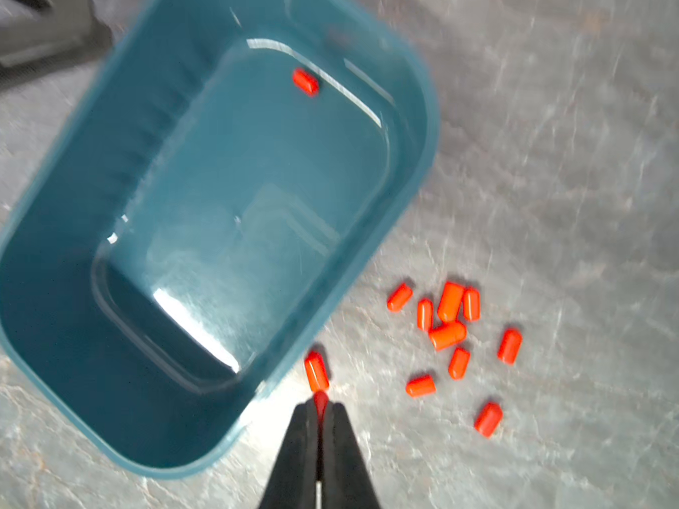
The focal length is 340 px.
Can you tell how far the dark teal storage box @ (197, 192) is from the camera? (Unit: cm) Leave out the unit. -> 22.6
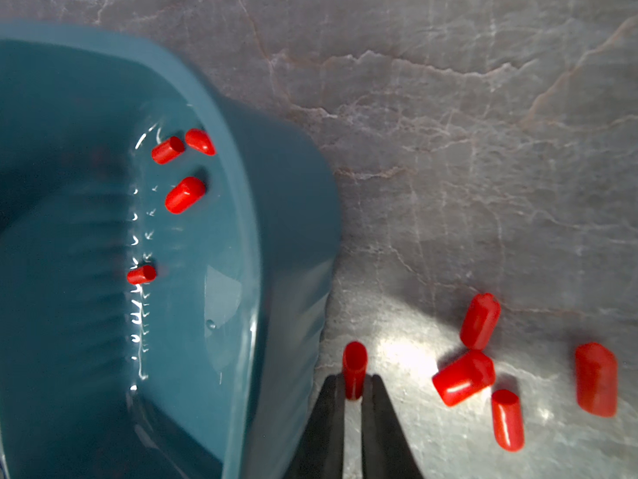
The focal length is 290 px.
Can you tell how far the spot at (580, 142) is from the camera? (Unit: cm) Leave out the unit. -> 8.0
